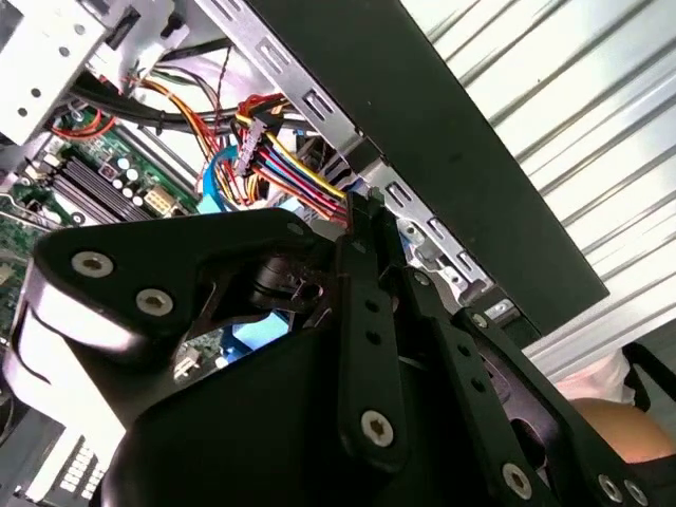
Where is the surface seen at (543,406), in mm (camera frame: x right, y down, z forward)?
(48, 36, 97)

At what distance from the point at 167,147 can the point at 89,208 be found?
8.0 centimetres

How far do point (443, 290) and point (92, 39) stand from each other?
0.479 feet

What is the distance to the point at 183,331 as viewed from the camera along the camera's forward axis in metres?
0.07

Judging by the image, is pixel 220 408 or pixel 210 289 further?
pixel 210 289

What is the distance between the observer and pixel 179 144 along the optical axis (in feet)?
1.04

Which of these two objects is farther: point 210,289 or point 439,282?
point 439,282

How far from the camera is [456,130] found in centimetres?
15.0

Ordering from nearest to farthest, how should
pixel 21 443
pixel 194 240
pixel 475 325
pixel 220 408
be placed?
pixel 220 408 → pixel 194 240 → pixel 475 325 → pixel 21 443

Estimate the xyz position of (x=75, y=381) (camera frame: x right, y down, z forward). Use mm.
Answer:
(-43, 21, 68)

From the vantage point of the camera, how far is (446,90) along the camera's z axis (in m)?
0.14

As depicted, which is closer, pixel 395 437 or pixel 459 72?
pixel 395 437

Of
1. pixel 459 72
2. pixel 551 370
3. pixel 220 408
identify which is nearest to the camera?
pixel 220 408

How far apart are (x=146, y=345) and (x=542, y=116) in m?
0.34

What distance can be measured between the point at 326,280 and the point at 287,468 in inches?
2.26

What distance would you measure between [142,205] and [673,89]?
415 millimetres

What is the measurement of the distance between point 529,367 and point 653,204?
34.3 centimetres

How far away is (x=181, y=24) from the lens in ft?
0.76

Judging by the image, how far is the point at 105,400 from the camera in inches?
2.52

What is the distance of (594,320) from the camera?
0.42 m

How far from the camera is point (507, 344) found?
0.11m

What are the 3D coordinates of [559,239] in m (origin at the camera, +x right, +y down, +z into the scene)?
(0.093, -0.005, 0.174)

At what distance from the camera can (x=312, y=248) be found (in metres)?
0.12
